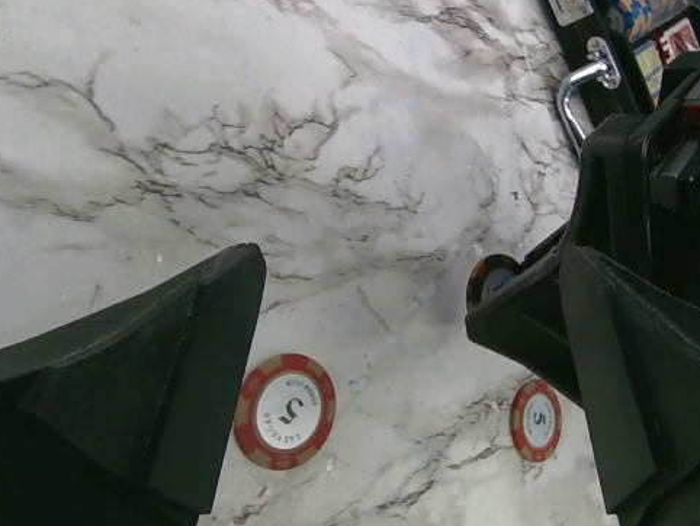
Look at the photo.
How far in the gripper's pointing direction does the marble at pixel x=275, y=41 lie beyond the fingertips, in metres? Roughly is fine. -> 0.12 metres
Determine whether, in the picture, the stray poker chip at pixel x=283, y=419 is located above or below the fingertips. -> below
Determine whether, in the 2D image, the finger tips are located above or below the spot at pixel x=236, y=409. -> above
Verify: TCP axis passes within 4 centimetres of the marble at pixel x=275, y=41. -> no
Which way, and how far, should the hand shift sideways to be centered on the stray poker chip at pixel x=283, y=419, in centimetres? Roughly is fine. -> 5 centimetres left
